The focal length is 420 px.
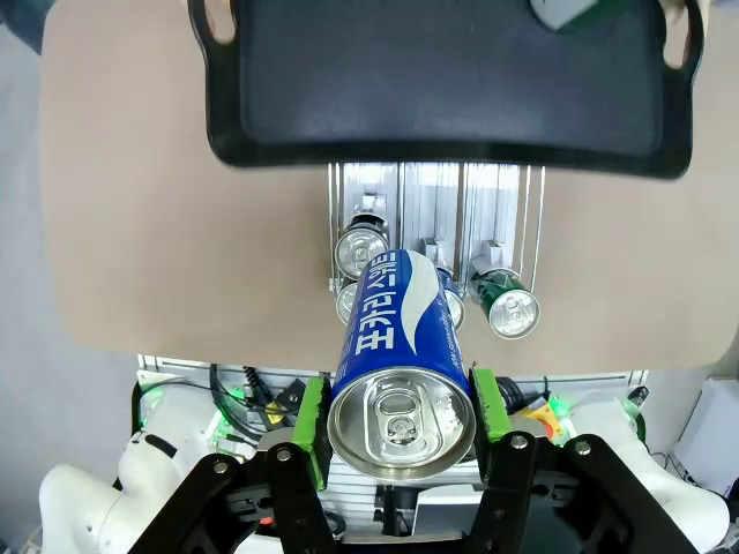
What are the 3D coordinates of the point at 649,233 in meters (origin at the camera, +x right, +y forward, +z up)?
(0.395, 0.495, 0.068)

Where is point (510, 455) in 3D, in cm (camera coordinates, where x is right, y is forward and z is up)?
(3.7, 9.7, -4.5)

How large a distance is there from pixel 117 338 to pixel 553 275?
667mm

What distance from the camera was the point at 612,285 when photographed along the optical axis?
1.710 ft

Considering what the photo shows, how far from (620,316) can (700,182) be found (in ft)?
0.79

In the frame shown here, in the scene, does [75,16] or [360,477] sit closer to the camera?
[75,16]

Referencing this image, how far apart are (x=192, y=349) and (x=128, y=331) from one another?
0.385 feet

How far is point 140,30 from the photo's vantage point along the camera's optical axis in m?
0.44

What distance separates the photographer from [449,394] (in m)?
0.13

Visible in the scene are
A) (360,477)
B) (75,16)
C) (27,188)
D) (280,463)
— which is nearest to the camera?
(280,463)

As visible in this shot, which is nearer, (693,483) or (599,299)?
(599,299)

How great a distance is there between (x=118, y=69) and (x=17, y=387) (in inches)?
92.20

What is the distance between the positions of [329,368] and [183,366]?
0.36 meters

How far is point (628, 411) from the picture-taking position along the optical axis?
0.73 meters

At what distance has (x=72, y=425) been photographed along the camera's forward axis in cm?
180.6

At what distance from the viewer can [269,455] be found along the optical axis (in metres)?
0.10

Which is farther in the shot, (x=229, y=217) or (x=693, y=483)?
(x=693, y=483)

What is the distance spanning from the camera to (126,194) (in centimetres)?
51.7

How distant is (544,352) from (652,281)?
0.20 m

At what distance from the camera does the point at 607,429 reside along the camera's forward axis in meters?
0.65

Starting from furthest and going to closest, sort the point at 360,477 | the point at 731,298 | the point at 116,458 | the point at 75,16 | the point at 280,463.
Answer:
the point at 116,458 > the point at 360,477 > the point at 731,298 > the point at 75,16 > the point at 280,463

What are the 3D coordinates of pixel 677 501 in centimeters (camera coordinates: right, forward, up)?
(46.2, 44.0, -32.9)

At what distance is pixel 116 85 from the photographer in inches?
18.46
